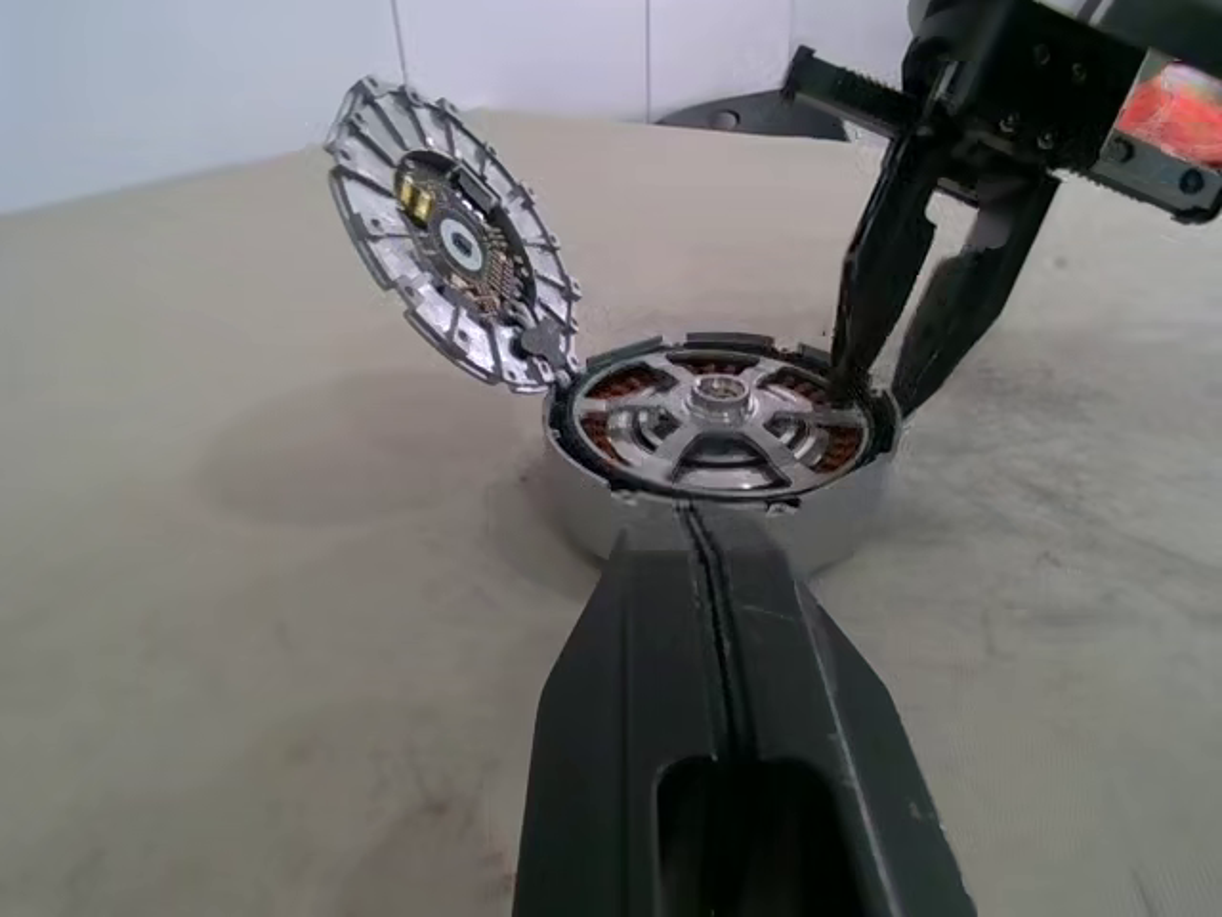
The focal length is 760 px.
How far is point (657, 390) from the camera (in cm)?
20.9
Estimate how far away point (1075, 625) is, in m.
0.158
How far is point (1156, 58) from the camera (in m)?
0.169
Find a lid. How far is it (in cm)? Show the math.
Location: (447, 230)
Edge pixels: (344, 101), (568, 377)
Span in the image = √((568 - 344)² + (377 - 101)²) = 355 px
True span ≈ 8.5 cm
Distance from the camera = focal length · true span / span in the image = 760 · 8.5 / 355 = 18.2 cm
